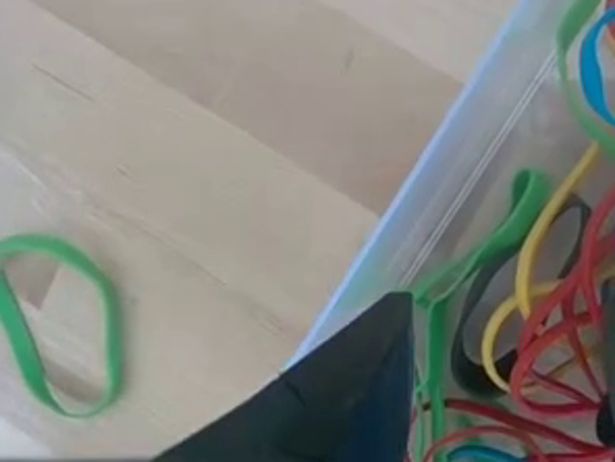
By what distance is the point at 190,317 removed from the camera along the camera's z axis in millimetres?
240

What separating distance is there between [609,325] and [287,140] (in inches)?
5.42

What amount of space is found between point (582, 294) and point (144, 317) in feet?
0.491

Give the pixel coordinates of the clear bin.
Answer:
(470, 113)

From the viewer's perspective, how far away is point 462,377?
0.193 metres

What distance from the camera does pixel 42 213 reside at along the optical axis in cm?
25.5

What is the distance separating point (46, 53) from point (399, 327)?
0.198 metres

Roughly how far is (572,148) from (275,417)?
0.144 m

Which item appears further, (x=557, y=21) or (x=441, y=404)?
(x=441, y=404)

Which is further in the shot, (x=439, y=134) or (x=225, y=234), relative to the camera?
(x=225, y=234)

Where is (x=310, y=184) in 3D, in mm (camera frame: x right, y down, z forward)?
(2, -15, 215)

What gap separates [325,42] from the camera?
20.5 centimetres

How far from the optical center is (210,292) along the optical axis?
0.770 ft

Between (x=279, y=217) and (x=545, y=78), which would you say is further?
(x=279, y=217)

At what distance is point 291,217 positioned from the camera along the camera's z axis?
0.219 m

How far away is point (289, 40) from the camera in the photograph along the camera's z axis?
209 millimetres

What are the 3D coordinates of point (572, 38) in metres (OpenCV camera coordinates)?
(0.073, -0.053, 0.177)

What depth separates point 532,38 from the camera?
0.594ft
